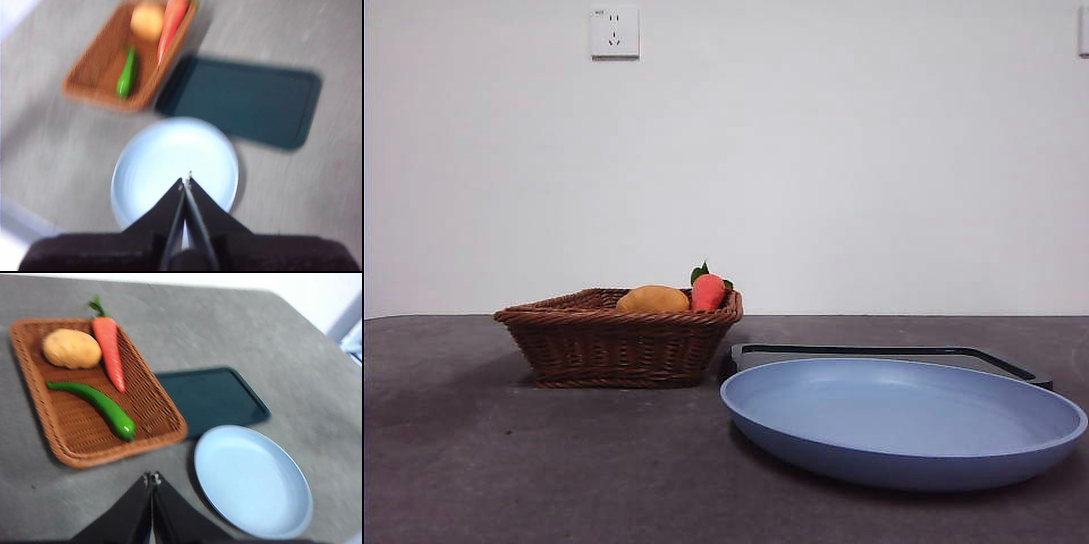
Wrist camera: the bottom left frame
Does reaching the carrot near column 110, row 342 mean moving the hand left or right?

The answer is left.

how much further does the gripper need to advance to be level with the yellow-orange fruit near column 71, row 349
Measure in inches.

The yellow-orange fruit near column 71, row 349 is 14.7 in ahead.

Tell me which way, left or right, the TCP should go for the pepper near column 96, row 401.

left

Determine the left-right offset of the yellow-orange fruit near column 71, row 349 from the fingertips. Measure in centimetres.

I'd say 12.7 cm left.

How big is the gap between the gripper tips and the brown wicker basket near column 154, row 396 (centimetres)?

35.4 cm.

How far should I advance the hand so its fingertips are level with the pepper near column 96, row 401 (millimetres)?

About 326 mm.

